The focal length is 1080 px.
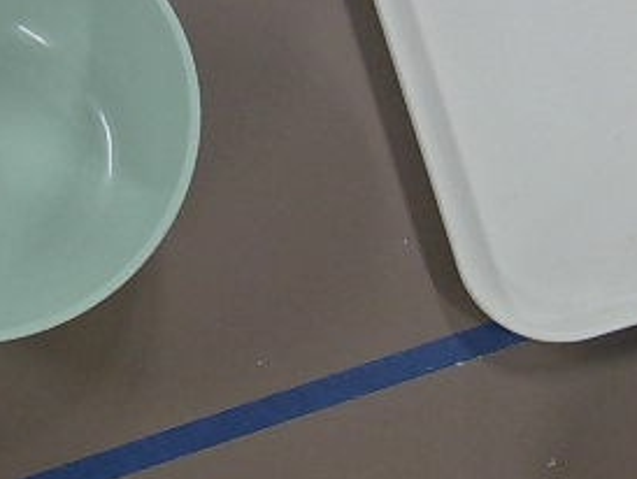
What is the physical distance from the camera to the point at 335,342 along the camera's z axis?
0.37 m

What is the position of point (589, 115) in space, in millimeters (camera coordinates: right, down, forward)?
(95, -43, 389)

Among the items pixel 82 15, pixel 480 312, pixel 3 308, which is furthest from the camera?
pixel 480 312

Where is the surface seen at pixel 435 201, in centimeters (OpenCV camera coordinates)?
(4.0, -1.3, 37.8)

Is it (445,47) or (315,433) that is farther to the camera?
(445,47)

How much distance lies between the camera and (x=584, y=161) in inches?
15.18

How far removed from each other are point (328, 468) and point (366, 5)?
16.2cm

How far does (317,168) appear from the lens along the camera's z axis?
1.233 ft

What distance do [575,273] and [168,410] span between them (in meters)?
0.15

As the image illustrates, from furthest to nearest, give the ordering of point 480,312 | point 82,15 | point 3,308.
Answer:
point 480,312 > point 82,15 > point 3,308

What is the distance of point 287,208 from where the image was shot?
1.221 feet

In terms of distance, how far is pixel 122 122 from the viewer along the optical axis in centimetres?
35.0

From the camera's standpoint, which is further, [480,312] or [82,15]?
[480,312]

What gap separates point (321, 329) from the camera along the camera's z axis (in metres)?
0.37

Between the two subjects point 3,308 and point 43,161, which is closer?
point 3,308

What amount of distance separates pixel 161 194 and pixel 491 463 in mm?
145

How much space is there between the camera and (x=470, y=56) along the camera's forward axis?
1.273ft

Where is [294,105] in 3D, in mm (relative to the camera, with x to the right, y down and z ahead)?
(-9, -46, 379)

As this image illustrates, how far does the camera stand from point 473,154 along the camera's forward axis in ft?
1.25

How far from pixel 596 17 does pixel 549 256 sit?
0.09m

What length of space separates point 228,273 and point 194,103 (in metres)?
0.07

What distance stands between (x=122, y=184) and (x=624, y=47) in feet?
0.61

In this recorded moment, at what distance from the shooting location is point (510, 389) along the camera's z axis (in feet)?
1.21
